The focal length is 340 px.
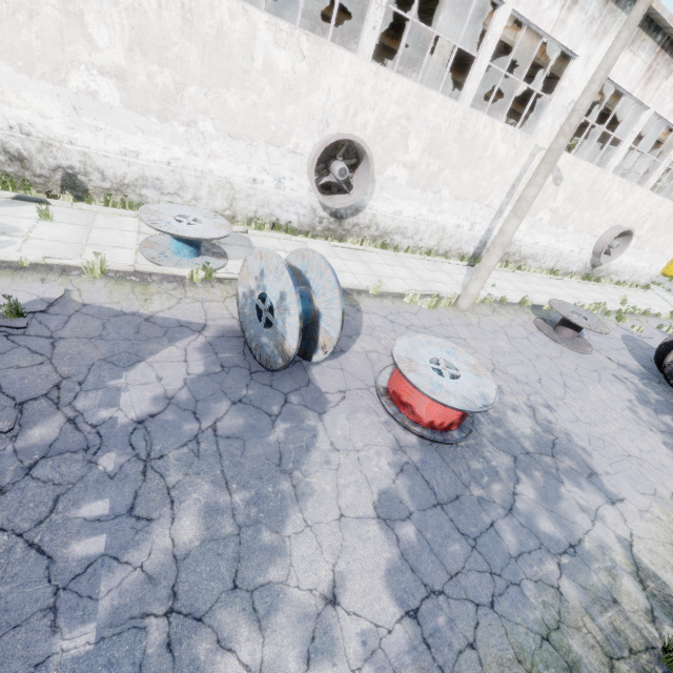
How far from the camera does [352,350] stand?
7.40 meters

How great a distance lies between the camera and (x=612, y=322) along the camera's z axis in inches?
606

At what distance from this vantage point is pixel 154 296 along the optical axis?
22.5 ft

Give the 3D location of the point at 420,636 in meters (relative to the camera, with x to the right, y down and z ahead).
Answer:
(0.89, 3.18, 3.56)

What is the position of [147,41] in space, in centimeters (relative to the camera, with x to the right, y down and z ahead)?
(-442, -691, 788)

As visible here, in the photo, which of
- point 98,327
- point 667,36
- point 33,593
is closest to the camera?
point 33,593

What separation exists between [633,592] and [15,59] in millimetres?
14968

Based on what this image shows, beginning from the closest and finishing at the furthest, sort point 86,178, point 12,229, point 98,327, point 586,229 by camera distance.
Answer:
point 98,327 < point 12,229 < point 86,178 < point 586,229

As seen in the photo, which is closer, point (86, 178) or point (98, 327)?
point (98, 327)

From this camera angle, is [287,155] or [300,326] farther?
[287,155]

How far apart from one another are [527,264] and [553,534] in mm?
15736

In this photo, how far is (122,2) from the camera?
7.38 metres

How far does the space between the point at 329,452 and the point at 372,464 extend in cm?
69

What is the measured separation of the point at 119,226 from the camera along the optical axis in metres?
8.73

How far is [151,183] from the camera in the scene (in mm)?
9656

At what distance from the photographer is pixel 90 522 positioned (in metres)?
3.50

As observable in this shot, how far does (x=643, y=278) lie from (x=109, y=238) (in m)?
31.9

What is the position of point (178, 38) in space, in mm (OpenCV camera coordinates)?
(-3777, -7115, 8031)

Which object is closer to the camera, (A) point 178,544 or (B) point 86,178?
(A) point 178,544

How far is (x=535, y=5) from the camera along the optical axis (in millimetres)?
10461

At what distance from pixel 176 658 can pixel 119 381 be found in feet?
11.4

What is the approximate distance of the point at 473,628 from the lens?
3777mm

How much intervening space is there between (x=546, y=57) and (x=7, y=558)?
21.8 meters
